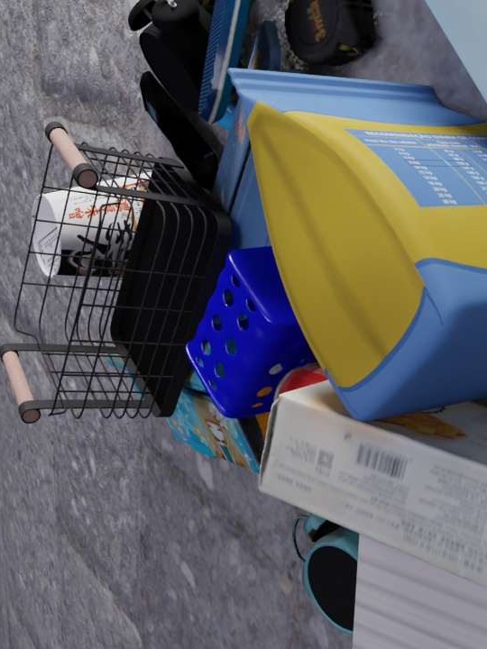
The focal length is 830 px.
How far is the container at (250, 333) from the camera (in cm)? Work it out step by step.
Edge pixels: (217, 279), (269, 410)
True span ≈ 11.3 cm
Span in pixels = sqrt((269 - 217)^2 + (410 - 279)^2) = 141 px
Depth = focal length * true span / span in pixels = 830 * 11.3 / 141 = 66.5 cm
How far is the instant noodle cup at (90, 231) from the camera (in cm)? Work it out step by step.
Edge pixels: (33, 225), (137, 225)
True span ≈ 11.0 cm
Span in pixels = 137 - 33 = 104 px
Depth = focal length * true span / span in pixels = 830 * 11.0 / 104 = 87.8 cm
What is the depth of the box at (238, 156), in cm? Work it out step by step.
Edge pixels: (273, 21), (230, 248)
True span ≈ 18.7 cm
Span in pixels = sqrt((273 - 230)^2 + (248 - 21)^2) = 231 px
Depth = focal length * true span / span in pixels = 830 * 18.7 / 231 = 67.2 cm
